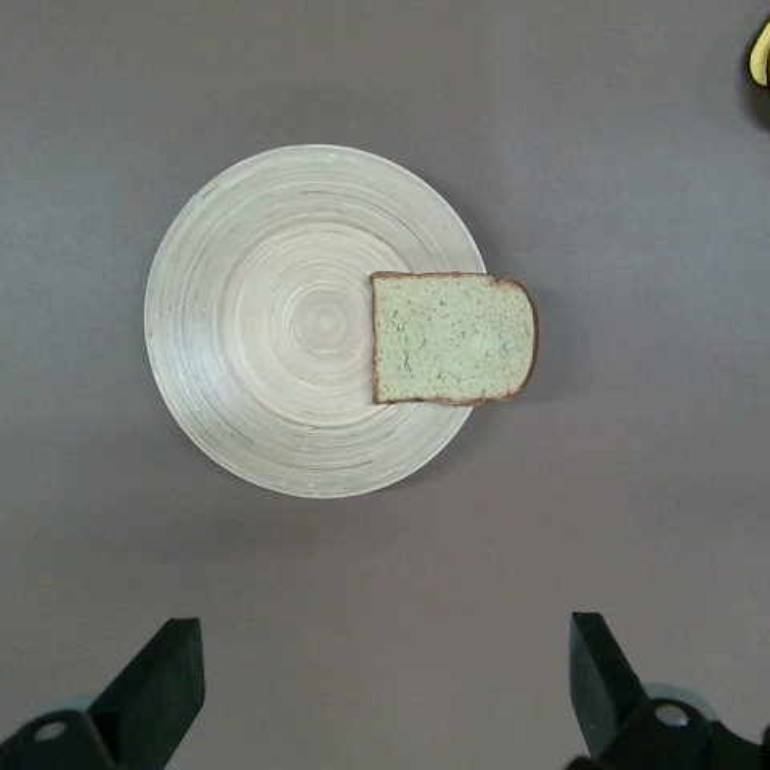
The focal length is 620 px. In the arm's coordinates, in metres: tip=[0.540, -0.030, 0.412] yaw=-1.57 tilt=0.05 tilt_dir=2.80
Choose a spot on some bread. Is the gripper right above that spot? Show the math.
Bread: pixel (453, 332)
Going straight down, the gripper lands at: (424, 404)
Offset right in the picture ≈ 0.026 m
Offset up in the picture ≈ 0.062 m
Picture right, in the arm's axes = (cos(yaw), sin(yaw)) = (cos(-1.57), sin(-1.57)) = (0.001, -1.000)
Picture up, in the arm's axes = (-sin(yaw), cos(yaw)) = (1.000, 0.001)
Move = offset right × picture right + offset up × picture up = 0.026 × (0.001, -1.000) + 0.062 × (1.000, 0.001) = (0.062, -0.026) m
Goal = tip + move = (0.540, -0.030) + (0.062, -0.026) = (0.602, -0.056) m
Length of the move = √(0.062² + (-0.026)²) = 0.067 m
Lined up (within 0.02 m)? 0.067 ≥ 0.02, so no
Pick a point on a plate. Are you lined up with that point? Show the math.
Plate: pixel (257, 292)
Going straight down, the gripper lands at: (424, 404)
Offset right in the picture ≈ -0.149 m
Offset up in the picture ≈ 0.099 m
Picture right, in the arm's axes = (cos(yaw), sin(yaw)) = (cos(-1.57), sin(-1.57)) = (0.001, -1.000)
Picture up, in the arm's axes = (-sin(yaw), cos(yaw)) = (1.000, 0.001)
Move = offset right × picture right + offset up × picture up = -0.149 × (0.001, -1.000) + 0.099 × (1.000, 0.001) = (0.099, 0.149) m
Goal = tip + move = (0.540, -0.030) + (0.099, 0.149) = (0.639, 0.119) m
Length of the move = √(0.099² + 0.149²) = 0.179 m
Lined up (within 0.02 m)? 0.179 ≥ 0.02, so no
